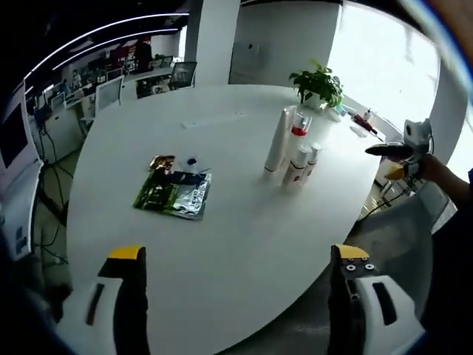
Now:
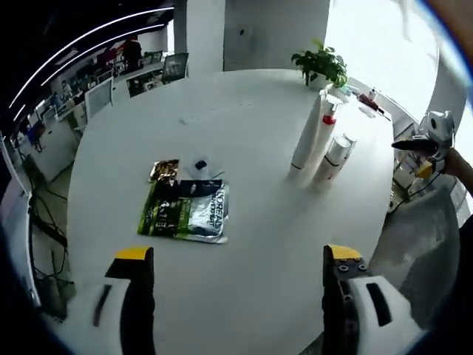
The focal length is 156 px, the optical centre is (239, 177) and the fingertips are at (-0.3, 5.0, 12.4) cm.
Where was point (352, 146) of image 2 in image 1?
[318, 154]
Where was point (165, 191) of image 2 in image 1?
[160, 178]
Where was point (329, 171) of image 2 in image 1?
[294, 174]
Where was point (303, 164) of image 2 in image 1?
[274, 167]
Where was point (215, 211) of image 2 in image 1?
[196, 196]
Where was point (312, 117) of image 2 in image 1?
[280, 128]
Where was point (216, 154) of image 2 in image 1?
[206, 154]
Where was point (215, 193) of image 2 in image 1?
[199, 183]
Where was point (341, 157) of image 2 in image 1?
[305, 161]
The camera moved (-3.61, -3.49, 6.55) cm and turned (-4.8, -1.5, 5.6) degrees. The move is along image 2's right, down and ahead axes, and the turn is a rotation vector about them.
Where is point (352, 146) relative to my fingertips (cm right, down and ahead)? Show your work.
Same point in image 1: (318, 154)
Lens distortion: too large to triangulate
Estimated depth: about 22.2 cm
Right of the camera: about 20.4 cm
Down from the camera: about -5.5 cm
Offset = (right, down, depth) - fingertips = (20.4, -5.5, 22.2) - (-0.3, 5.0, 12.4) = (20.7, -10.5, 9.8) cm
Between the fingers? no
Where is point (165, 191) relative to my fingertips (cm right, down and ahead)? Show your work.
Same point in image 1: (160, 178)
Lens distortion: small
Without the rotation = (160, 178) rotated by (4.8, 1.5, -5.6) degrees = (165, 172)
Disparity in y = 172 - 191 = -19 px
Pixels from centre = 172 - 177 = -5 px
Depth = (focal length * move down - pixels from centre * move ahead) / disparity = (156 * (-3.49) - (-5) * 6.55) / (-19) = (-544.44 - (-32.75)) / (-19) = -511.69 / (-19) = 26.9 cm
Right of the camera: about -13.8 cm
Down from the camera: about 2.6 cm
Offset = (right, down, depth) - fingertips = (-13.8, 2.6, 26.9) - (-0.3, 5.0, 12.4) = (-13.5, -2.4, 14.5) cm
Between the fingers? no
